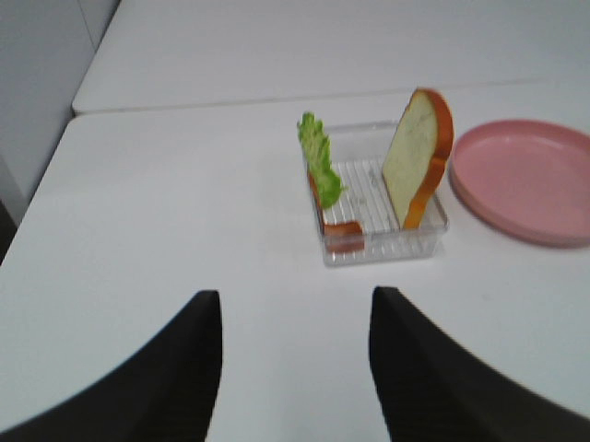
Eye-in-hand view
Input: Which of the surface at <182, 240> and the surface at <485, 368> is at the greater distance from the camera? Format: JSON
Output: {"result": "surface at <182, 240>"}
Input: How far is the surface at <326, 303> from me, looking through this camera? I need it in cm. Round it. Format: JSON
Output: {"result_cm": 45}
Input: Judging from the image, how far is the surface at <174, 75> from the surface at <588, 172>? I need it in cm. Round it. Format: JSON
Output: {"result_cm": 64}
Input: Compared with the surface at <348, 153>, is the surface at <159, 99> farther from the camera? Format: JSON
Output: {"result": true}
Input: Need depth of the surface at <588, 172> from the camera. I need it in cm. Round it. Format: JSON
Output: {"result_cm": 58}
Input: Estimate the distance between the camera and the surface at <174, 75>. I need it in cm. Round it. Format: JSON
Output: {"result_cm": 79}
